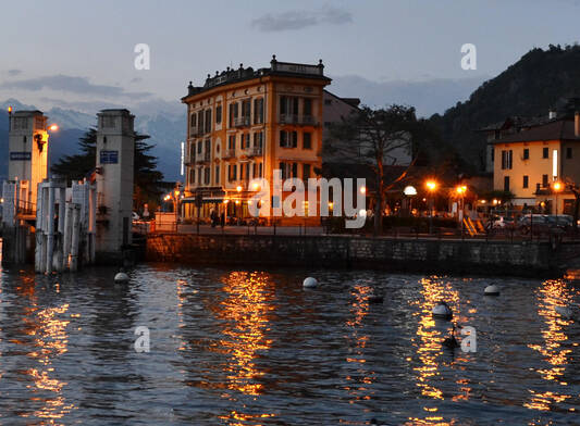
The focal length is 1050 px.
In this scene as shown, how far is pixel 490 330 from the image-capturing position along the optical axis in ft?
127

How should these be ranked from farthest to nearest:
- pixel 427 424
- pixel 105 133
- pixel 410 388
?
pixel 105 133, pixel 410 388, pixel 427 424

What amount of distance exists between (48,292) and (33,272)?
15.5m

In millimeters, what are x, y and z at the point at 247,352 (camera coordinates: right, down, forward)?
(-1280, 4232, 31644)

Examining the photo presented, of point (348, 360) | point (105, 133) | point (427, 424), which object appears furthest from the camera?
point (105, 133)

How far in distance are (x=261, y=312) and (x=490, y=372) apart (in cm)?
1736

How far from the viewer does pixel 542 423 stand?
69.3 ft

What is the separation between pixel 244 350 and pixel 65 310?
14.3 m

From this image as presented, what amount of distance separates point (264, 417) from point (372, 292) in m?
33.1

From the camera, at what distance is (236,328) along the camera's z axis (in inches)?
1497

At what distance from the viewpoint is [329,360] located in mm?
30368

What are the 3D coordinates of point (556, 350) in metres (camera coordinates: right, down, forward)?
(8.37, 4.33, 32.74)

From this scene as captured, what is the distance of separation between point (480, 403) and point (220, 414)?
6.04 metres

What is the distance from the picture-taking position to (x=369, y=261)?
247ft

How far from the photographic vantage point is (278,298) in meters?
51.7

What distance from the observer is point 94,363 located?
28899 mm

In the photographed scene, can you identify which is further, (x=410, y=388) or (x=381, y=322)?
(x=381, y=322)

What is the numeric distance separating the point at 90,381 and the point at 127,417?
482cm

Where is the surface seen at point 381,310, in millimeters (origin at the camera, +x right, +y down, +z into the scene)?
(4048, 4323, 46348)

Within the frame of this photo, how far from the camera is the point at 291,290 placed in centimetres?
5674

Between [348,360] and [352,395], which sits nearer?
[352,395]

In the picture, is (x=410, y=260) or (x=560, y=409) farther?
(x=410, y=260)

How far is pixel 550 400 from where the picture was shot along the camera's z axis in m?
23.8
